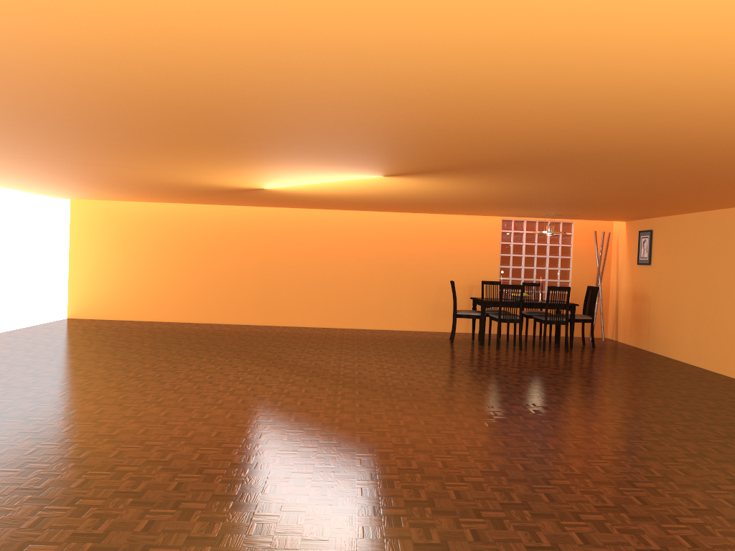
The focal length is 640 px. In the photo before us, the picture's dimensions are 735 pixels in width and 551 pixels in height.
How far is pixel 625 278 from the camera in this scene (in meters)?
8.96

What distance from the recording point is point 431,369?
6199 millimetres

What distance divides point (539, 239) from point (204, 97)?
749cm

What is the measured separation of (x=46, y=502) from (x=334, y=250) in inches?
273

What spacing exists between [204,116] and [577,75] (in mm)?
1765

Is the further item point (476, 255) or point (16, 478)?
point (476, 255)

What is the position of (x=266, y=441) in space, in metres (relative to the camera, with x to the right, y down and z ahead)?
(-0.57, 0.94, 3.60)

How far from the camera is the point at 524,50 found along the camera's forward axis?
1952 mm

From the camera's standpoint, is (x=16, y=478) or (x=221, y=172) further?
(x=221, y=172)

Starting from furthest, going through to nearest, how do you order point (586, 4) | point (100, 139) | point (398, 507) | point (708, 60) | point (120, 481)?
1. point (100, 139)
2. point (120, 481)
3. point (398, 507)
4. point (708, 60)
5. point (586, 4)

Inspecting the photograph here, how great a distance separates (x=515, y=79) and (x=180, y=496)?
2.17m

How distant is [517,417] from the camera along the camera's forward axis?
4395 mm

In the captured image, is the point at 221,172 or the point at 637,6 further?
the point at 221,172

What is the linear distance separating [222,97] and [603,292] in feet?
26.3

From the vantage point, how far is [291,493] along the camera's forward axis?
2.82m

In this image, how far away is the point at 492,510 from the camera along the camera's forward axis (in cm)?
272

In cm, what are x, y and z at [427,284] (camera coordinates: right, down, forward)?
(89, 13, 943)

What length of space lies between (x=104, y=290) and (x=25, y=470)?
675 centimetres

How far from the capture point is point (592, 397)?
5172 mm

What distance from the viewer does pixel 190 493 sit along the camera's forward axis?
110 inches

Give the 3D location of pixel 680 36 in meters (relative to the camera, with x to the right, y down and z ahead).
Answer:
(0.88, -0.67, 1.79)

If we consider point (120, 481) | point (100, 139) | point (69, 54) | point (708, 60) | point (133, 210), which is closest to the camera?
point (708, 60)

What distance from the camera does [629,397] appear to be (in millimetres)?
5202
